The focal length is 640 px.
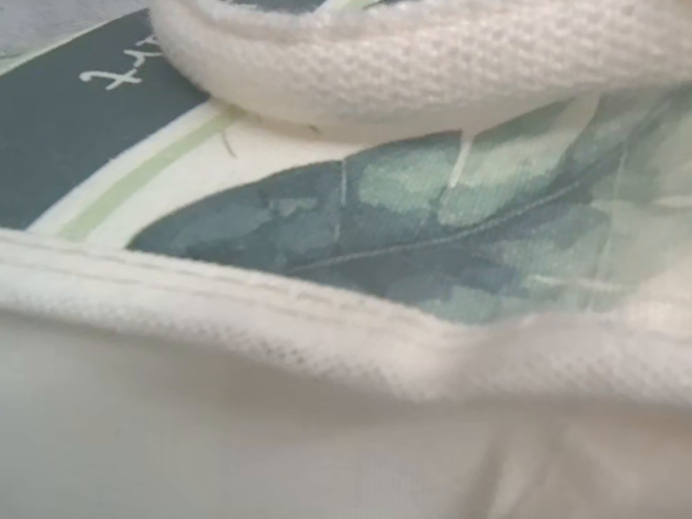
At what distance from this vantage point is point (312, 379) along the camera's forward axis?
9.1cm

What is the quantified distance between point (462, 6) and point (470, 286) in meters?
0.038

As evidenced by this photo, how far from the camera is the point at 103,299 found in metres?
0.099

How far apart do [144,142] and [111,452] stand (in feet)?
0.162

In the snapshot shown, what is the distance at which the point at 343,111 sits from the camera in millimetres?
107

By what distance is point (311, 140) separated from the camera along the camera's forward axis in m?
0.112

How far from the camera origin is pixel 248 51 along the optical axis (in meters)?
0.114

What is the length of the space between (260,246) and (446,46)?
4.0 centimetres

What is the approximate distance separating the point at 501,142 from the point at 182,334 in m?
0.052

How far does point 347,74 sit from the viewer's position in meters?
0.102

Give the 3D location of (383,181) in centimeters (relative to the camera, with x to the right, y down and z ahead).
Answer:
(0.7, -1.1, 10.1)

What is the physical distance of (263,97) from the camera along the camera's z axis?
117 millimetres

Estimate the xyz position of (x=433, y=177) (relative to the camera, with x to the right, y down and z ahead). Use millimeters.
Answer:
(14, -12, 98)

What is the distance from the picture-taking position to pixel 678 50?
2.90 inches

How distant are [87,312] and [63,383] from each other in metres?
0.017

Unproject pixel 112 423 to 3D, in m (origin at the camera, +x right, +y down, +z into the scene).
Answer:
(-0.034, 0.023, 0.111)

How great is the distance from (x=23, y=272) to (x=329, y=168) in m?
0.045

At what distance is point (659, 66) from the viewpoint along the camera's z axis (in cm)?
7.5
